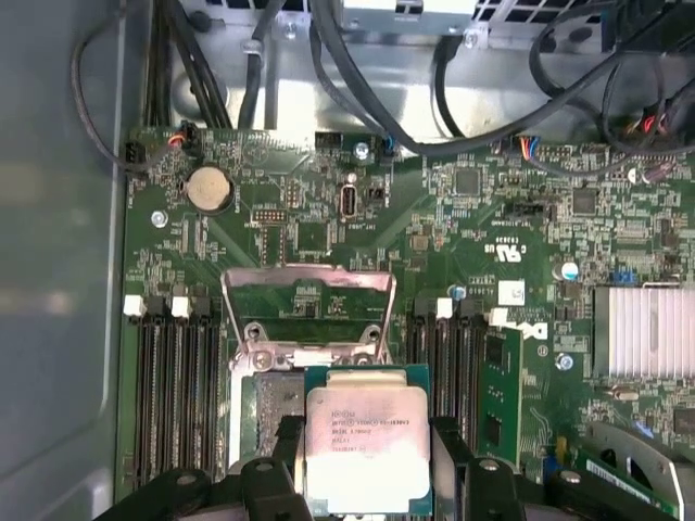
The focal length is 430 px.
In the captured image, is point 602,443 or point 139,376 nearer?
point 602,443

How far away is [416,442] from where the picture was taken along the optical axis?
0.149 metres

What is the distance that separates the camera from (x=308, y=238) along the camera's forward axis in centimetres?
20.4

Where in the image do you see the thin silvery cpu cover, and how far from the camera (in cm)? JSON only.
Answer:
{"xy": [261, 277], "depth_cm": 15.7}

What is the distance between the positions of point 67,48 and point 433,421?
0.624 ft

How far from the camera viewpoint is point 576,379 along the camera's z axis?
20.6 centimetres

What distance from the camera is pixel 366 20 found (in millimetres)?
131

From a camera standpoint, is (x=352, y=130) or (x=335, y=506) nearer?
(x=335, y=506)

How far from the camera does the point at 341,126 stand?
0.721ft

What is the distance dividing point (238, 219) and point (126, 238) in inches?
2.09

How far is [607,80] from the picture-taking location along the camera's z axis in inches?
8.08

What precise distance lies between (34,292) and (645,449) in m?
0.220

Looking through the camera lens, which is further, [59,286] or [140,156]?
[140,156]

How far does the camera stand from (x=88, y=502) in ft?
0.600

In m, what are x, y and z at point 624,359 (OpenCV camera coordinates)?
(0.128, 0.043, 0.195)

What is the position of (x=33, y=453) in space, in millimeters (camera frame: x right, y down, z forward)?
(-107, 65, 147)

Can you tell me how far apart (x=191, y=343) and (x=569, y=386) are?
0.180 meters

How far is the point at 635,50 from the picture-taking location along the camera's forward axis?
0.164 meters
